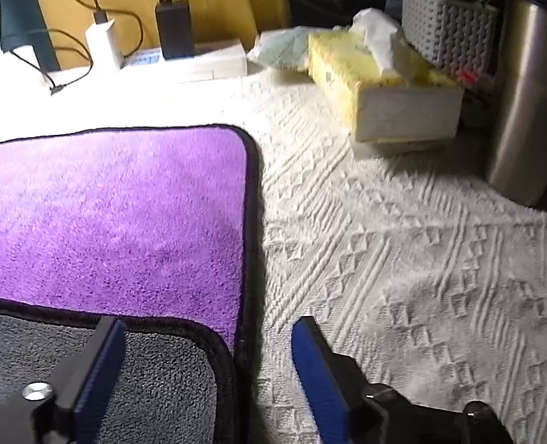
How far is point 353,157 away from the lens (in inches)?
10.95

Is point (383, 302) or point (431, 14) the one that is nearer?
point (383, 302)

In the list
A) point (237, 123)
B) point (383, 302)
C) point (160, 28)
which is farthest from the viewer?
point (160, 28)

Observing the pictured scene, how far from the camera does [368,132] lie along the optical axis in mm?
249

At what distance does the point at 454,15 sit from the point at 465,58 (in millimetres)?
56

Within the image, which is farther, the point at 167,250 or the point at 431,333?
the point at 167,250

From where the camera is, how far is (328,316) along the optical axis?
180 mm

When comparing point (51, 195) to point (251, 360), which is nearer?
point (251, 360)

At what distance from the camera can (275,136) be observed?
29.8 centimetres

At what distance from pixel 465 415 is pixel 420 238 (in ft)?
0.522

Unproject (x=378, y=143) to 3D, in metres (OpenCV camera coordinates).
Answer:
(0.088, -0.064, 0.283)

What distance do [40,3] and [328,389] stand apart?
52.5cm

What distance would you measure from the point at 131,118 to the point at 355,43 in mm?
221

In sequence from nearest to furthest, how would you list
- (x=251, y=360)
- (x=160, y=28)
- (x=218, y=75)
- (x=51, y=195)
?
(x=251, y=360) < (x=51, y=195) < (x=160, y=28) < (x=218, y=75)

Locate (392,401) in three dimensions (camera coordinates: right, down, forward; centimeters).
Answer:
(3.0, 4.2, 7.5)

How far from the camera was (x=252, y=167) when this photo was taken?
0.863 feet

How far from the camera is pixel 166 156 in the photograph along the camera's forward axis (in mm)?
269

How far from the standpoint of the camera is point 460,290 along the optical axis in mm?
189

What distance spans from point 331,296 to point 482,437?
128 millimetres

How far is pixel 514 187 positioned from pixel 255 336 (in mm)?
231

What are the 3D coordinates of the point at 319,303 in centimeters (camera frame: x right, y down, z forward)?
(2.5, 4.3, 18.6)

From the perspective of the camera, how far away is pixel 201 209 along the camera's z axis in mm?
228

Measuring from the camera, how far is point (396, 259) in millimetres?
207
